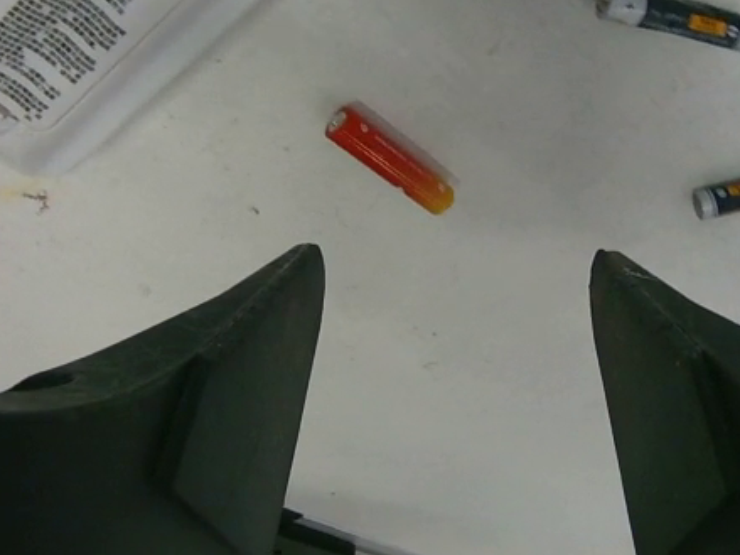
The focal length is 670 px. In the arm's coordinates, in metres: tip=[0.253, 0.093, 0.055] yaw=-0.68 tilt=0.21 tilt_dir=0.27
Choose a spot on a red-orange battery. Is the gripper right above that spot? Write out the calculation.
Red-orange battery: pixel (359, 132)
Going straight down, the gripper lands at: (433, 129)
Error right in the image ≈ -0.021 m
Error up in the image ≈ 0.005 m
Image right, in the arm's axes = (cos(yaw), sin(yaw)) = (cos(-0.68), sin(-0.68)) = (0.778, -0.629)
Image up, in the arm's axes = (-sin(yaw), cos(yaw)) = (0.629, 0.778)
Move = error right × image right + error up × image up = -0.021 × (0.778, -0.629) + 0.005 × (0.629, 0.778) = (-0.013, 0.017) m
Goal = tip + move = (0.253, 0.093) + (-0.013, 0.017) = (0.240, 0.110) m
Distance to move = √((-0.013)² + 0.017²) = 0.021 m
Lined up (within 0.02 m)? 0.021 ≥ 0.02, so no
